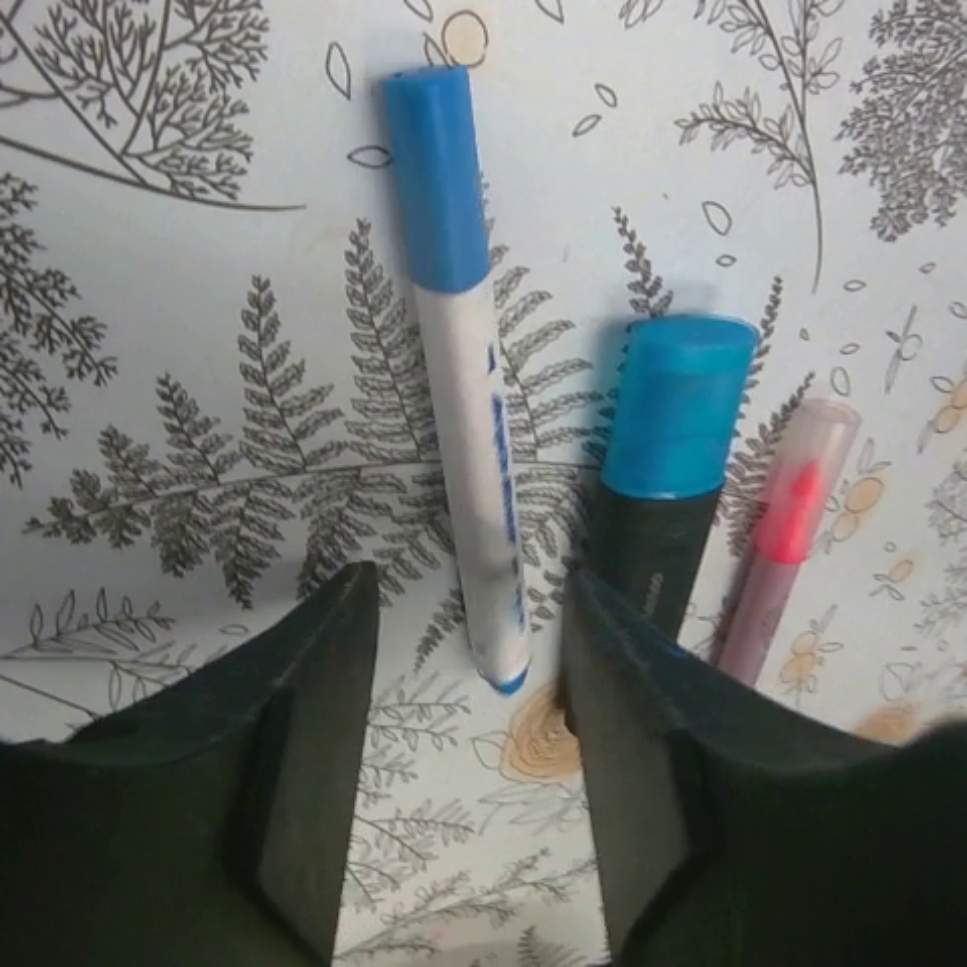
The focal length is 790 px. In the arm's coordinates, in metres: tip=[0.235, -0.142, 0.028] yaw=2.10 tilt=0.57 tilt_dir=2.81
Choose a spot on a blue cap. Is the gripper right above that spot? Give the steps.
Blue cap: pixel (440, 186)
Going straight down, the gripper lands at: (440, 550)
Error right in the image ≈ -0.003 m
Error up in the image ≈ 0.071 m
Image right, in the arm's axes = (cos(yaw), sin(yaw)) = (cos(2.10), sin(2.10)) = (-0.505, 0.863)
Image up, in the arm's axes = (-sin(yaw), cos(yaw)) = (-0.863, -0.505)
Move = error right × image right + error up × image up = -0.003 × (-0.505, 0.863) + 0.071 × (-0.863, -0.505) = (-0.060, -0.038) m
Goal = tip + move = (0.235, -0.142) + (-0.060, -0.038) = (0.175, -0.180) m
Length of the move = √((-0.060)² + (-0.038)²) = 0.071 m
Lined up (within 0.02 m)? 0.071 ≥ 0.02, so no
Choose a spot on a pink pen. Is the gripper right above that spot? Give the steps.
Pink pen: pixel (784, 534)
Going straight down, the gripper lands at: (440, 550)
Error right in the image ≈ 0.084 m
Error up in the image ≈ -0.012 m, ignoring height (the point only appears above the landing spot because of the viewpoint)
Image right, in the arm's axes = (cos(yaw), sin(yaw)) = (cos(2.10), sin(2.10)) = (-0.505, 0.863)
Image up, in the arm's axes = (-sin(yaw), cos(yaw)) = (-0.863, -0.505)
Move = error right × image right + error up × image up = 0.084 × (-0.505, 0.863) + (-0.012) × (-0.863, -0.505) = (-0.032, 0.079) m
Goal = tip + move = (0.235, -0.142) + (-0.032, 0.079) = (0.203, -0.063) m
Length of the move = √((-0.032)² + 0.079²) = 0.085 m
Lined up (within 0.02 m)? 0.085 ≥ 0.02, so no
